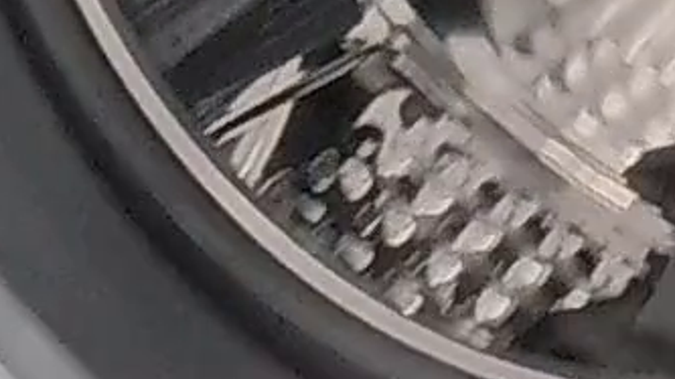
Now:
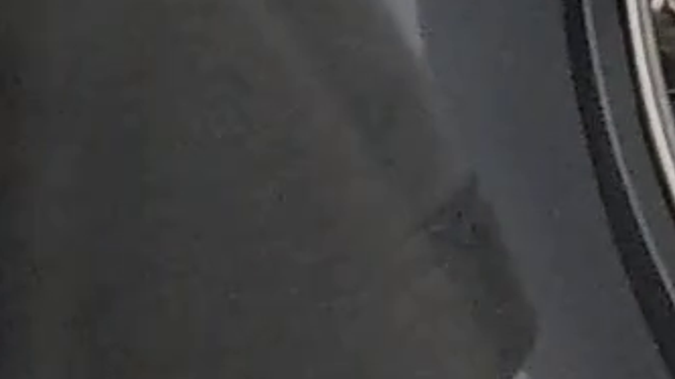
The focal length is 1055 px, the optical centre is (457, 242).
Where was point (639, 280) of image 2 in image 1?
[45, 74]
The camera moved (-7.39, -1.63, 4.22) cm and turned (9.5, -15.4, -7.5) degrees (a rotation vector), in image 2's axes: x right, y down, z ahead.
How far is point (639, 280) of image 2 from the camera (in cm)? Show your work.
In image 1: (45, 74)
Lens distortion: too large to triangulate
Depth ≈ 25.2 cm
